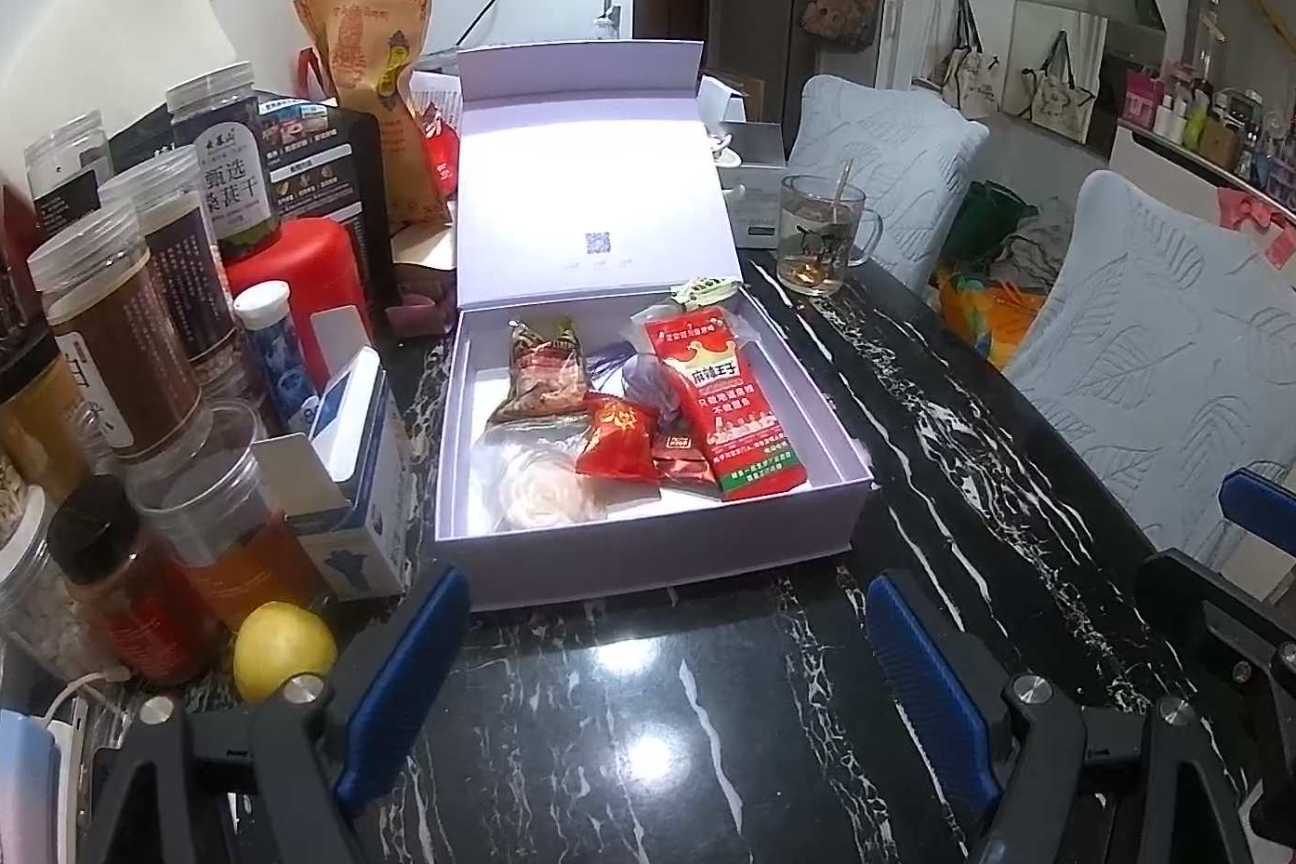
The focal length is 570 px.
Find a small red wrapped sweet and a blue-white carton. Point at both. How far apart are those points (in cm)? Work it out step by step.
Small red wrapped sweet: pixel (614, 440), depth ~ 33.1 cm
Blue-white carton: pixel (360, 472), depth ~ 24.5 cm
Difference in the image plane ~ 11.7 cm
Depth difference = 33.1 - 24.5 = 8.6 cm
Straight-line distance = sqrt(difference in the image plane**2 + depth difference**2) = sqrt(11.7**2 + 8.6**2) = 14.5 cm
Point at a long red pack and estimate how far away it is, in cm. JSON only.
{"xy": [738, 399], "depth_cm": 35.7}
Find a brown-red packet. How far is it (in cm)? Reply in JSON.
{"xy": [541, 365], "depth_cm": 37.2}
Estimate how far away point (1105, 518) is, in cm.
32.8
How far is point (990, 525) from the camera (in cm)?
32.8
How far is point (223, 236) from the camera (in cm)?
24.7
